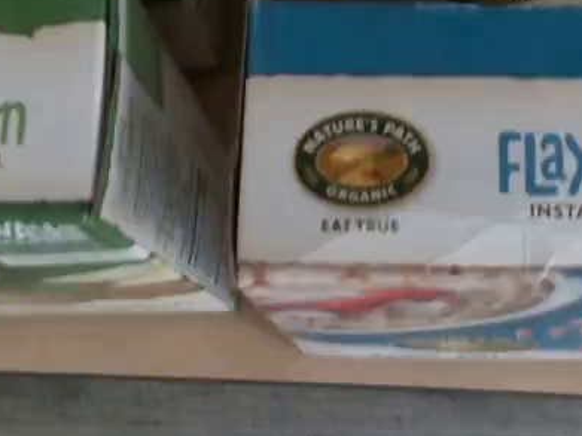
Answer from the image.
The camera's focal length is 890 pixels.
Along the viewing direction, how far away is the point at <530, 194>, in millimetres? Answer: 187
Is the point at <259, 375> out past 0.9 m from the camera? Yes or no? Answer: No.
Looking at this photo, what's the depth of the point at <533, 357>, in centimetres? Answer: 36.4
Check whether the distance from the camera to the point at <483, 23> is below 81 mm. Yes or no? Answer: No.
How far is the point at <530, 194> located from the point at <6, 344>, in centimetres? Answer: 28.6
